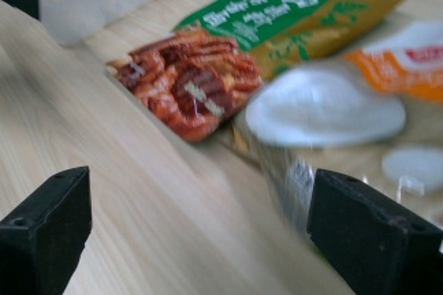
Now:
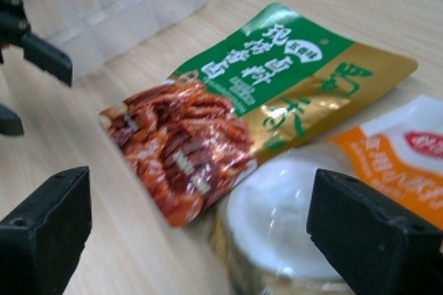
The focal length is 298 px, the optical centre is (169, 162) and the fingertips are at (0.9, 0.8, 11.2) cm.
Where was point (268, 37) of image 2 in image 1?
out of view
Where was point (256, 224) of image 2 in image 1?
[278, 118]
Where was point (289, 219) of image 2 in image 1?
[310, 110]
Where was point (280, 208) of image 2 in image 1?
[300, 104]
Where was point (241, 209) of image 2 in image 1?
[260, 112]
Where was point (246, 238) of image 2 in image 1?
[269, 129]
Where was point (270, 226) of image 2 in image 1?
[292, 116]
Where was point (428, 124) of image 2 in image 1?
[426, 44]
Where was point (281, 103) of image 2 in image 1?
[284, 38]
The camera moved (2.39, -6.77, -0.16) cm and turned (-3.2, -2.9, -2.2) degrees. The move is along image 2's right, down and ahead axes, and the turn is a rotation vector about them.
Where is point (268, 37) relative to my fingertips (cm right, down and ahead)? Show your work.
Same point in image 1: out of view, so can't triangulate
Estimated depth ≈ 29.9 cm
Right of the camera = (x - centre x) · depth / focal length = (268 - 169) · 29.9 / 298 = 9.9 cm
Down from the camera = (y - centre y) · depth / focal length = (37 - 162) · 29.9 / 298 = -12.5 cm
Offset = (right, down, depth) - fingertips = (9.9, -12.5, 29.9) - (0.9, 0.8, 11.2) = (9.0, -13.3, 18.7) cm
If I closed now, would that point be between the fingertips? no
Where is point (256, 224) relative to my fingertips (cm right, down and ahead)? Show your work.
Same point in image 1: (278, 118)
Lens distortion: small
Without the rotation = (278, 118) rotated by (3.2, 2.9, 2.2) degrees = (299, 104)
Disparity in y = 104 - 224 = -120 px
Pixels from centre = 104 - 162 = -58 px
Depth = (focal length · move down - pixels from centre · move ahead) / disparity = (298 · (-6.77) - (-58) · (-0.16)) / (-120) = (-2017.46 - 9.28) / (-120) = -2026.74 / (-120) = 16.9 cm
Right of the camera = (x - centre x) · depth / focal length = (256 - 169) · 16.9 / 298 = 4.9 cm
Down from the camera = (y - centre y) · depth / focal length = (224 - 162) · 16.9 / 298 = 3.5 cm
Offset = (right, down, depth) - fingertips = (4.9, 3.5, 16.9) - (0.9, 0.8, 11.2) = (4.0, 2.7, 5.7) cm
If I closed now, would that point be between the fingertips? no
